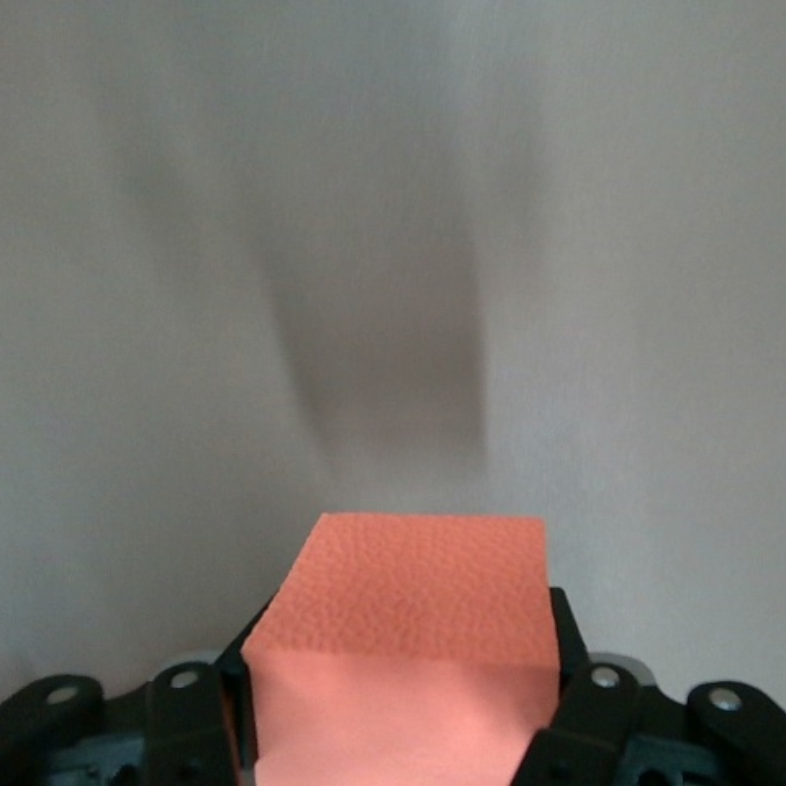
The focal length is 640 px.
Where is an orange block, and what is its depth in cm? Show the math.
Position in the image: (400, 655)
Edges: (243, 650), (555, 650)
Size in the image = 555 - 243 = 312 px
True size ~ 5.9 cm
Depth = focal length * true size / size in the image = 640 * 5.9 / 312 = 12.1 cm
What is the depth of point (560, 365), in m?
0.240
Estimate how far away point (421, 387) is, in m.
0.243
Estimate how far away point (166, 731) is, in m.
0.097
